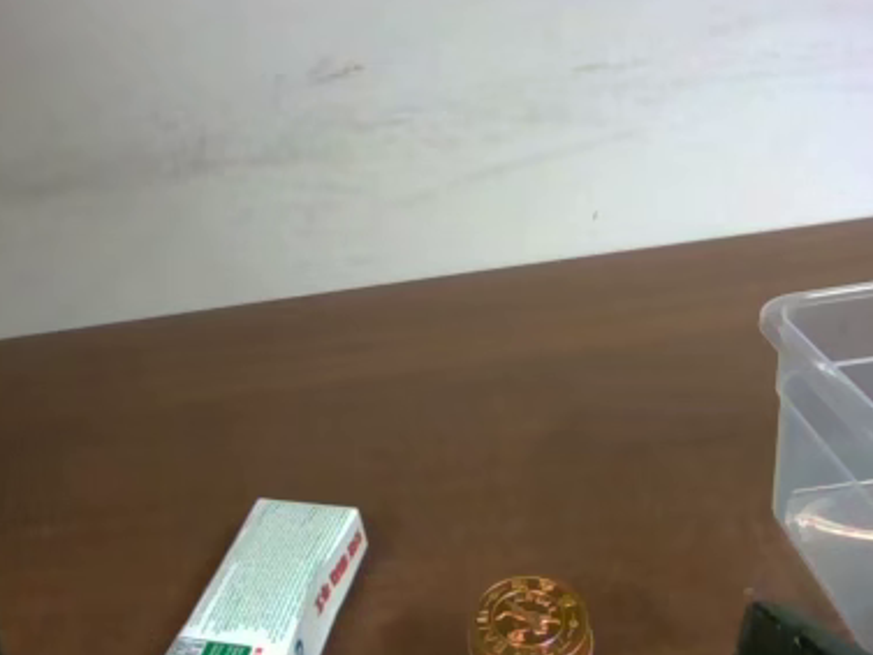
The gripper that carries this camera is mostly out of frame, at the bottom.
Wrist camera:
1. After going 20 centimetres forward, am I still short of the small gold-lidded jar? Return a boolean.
False
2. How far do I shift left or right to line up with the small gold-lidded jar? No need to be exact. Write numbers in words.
Five centimetres right.
